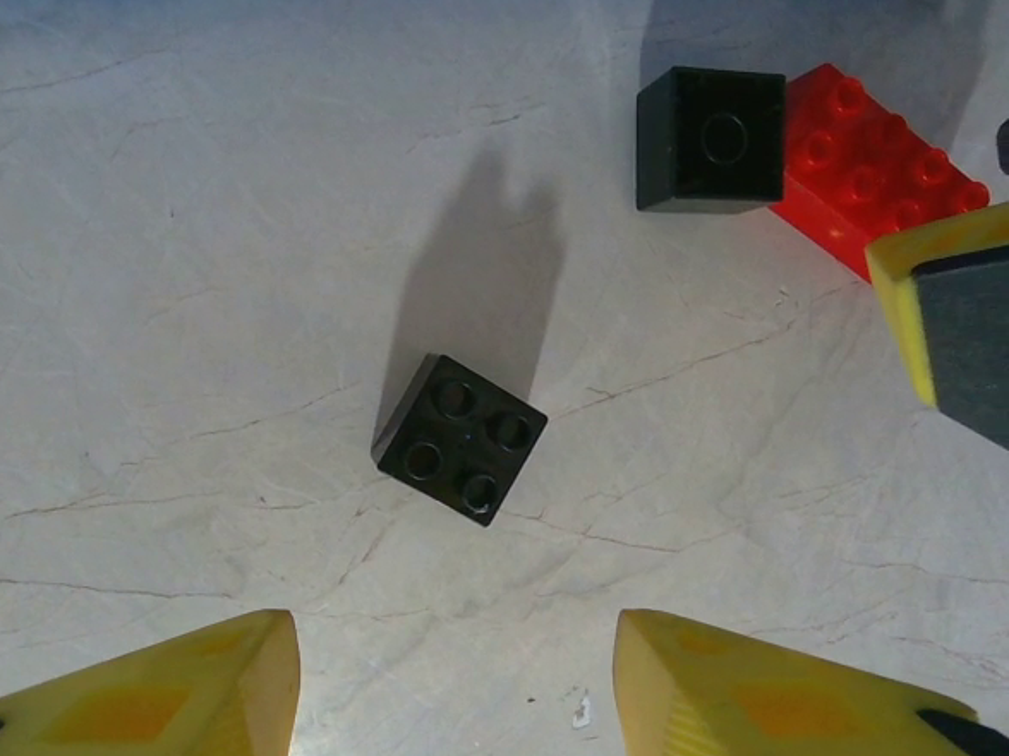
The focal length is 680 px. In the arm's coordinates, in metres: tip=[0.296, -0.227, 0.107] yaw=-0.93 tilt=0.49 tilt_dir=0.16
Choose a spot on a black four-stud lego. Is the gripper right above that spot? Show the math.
Black four-stud lego: at (460, 438)
Spot straight below the gripper: (374, 518)
Offset right in the picture ≈ 0.018 m
Offset up in the picture ≈ 0.023 m
Picture right, in the arm's axes = (cos(yaw), sin(yaw)) = (cos(-0.93), sin(-0.93)) = (0.598, -0.802)
Picture up, in the arm's axes = (-sin(yaw), cos(yaw)) = (0.802, 0.598)
Move = offset right · picture right + offset up · picture up = 0.018 · (0.598, -0.802) + 0.023 · (0.802, 0.598) = (0.029, -0.001) m
Target = tip + move = (0.296, -0.227) + (0.029, -0.001) = (0.325, -0.228) m
Distance to move = √(0.029² + (-0.001)²) = 0.029 m
Lined up (within 0.02 m)? 0.029 ≥ 0.02, so no
